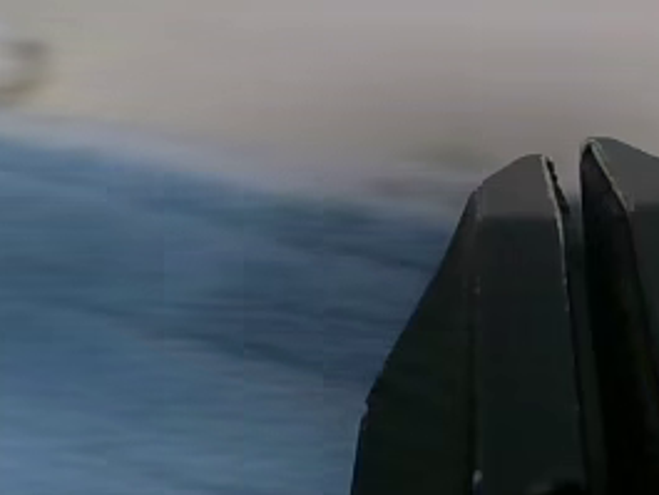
> The surface at (436, 453) — depth? Roughly is fine.
62mm
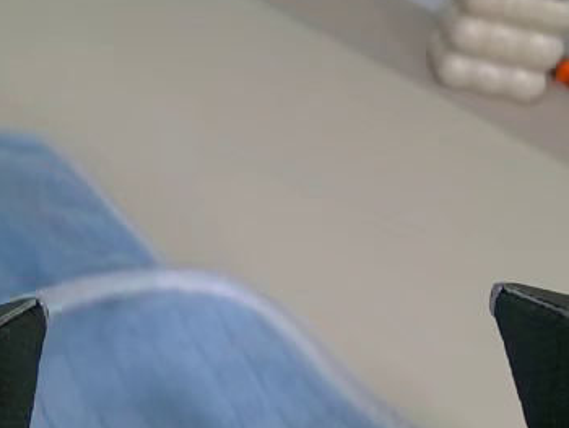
> The surface at (340, 350) — depth? Roughly is fine.
243mm
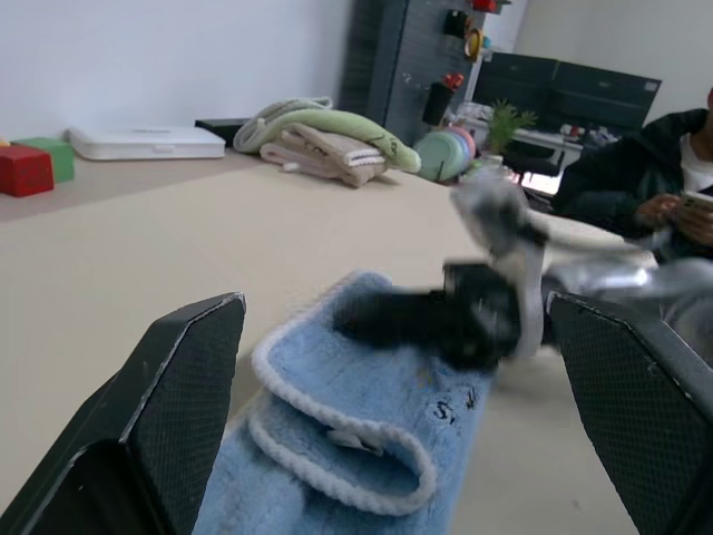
> The surface at (703, 343) — depth? Roughly is fine.
254mm
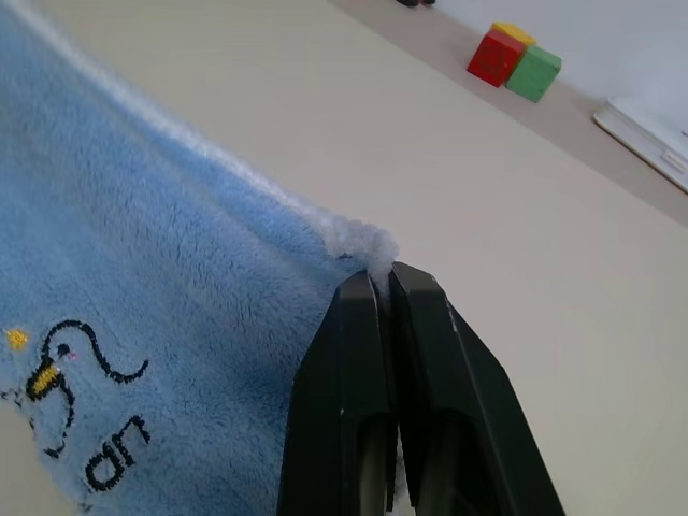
> The surface at (206, 309) — depth? Roughly is fine.
105mm
